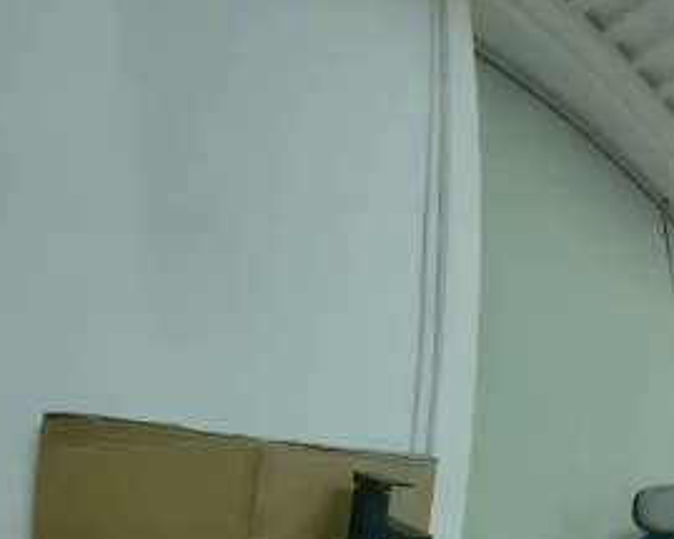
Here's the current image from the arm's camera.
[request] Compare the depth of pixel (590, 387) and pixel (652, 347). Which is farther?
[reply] pixel (652, 347)
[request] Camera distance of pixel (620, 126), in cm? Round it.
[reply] 169
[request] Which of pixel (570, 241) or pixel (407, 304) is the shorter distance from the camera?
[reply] pixel (407, 304)
